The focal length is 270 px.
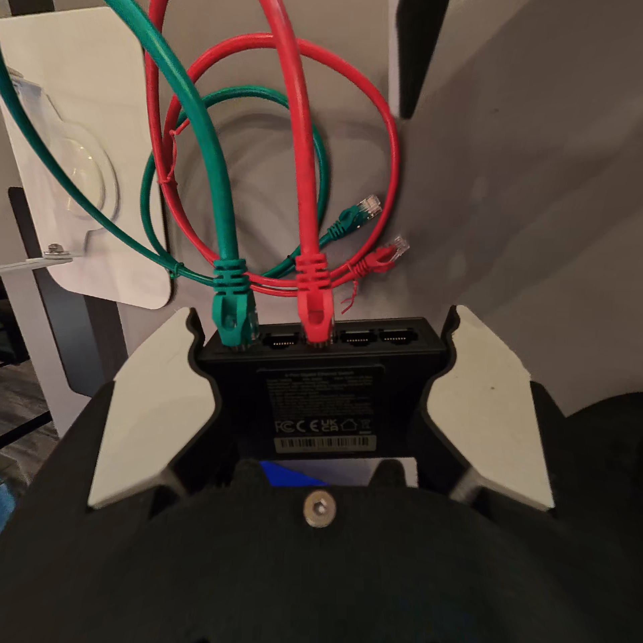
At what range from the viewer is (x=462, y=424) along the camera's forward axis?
68mm

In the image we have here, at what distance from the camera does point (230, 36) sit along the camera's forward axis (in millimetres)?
179

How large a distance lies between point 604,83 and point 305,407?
0.718 ft

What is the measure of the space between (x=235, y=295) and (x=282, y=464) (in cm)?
27.1

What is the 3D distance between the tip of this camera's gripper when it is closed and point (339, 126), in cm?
12.5

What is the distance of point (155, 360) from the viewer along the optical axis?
3.45 inches

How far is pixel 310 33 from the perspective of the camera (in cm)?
16.7

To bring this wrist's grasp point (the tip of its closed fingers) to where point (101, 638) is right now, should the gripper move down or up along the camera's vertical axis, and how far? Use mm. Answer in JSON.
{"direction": "down", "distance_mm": 53}

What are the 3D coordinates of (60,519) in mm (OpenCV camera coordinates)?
(-50, 38, 51)

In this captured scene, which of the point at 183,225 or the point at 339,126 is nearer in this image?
the point at 339,126

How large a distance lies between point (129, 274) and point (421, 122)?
0.282 meters

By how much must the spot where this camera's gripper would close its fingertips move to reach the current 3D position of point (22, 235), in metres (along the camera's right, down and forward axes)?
(-0.331, -0.085, 0.156)

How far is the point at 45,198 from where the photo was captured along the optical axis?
26.4 centimetres

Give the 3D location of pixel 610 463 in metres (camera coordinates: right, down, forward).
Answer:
(0.195, 0.095, 0.182)

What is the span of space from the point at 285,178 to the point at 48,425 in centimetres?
268.0

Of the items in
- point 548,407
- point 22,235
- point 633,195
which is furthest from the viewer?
point 22,235

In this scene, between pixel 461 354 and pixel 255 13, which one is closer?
pixel 461 354

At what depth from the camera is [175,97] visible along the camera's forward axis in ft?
0.550

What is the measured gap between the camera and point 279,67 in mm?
177

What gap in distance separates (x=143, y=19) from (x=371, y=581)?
0.132 metres

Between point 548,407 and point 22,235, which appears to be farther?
point 22,235

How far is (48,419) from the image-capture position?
4.305 feet

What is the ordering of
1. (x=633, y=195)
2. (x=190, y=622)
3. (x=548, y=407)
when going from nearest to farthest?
(x=190, y=622) → (x=548, y=407) → (x=633, y=195)

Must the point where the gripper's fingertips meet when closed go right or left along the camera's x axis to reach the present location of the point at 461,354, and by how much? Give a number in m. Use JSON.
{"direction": "right", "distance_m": 0.046}

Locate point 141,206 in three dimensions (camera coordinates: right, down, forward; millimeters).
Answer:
(-143, -91, 214)

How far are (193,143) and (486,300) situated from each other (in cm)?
24.9

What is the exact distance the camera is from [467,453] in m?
0.062
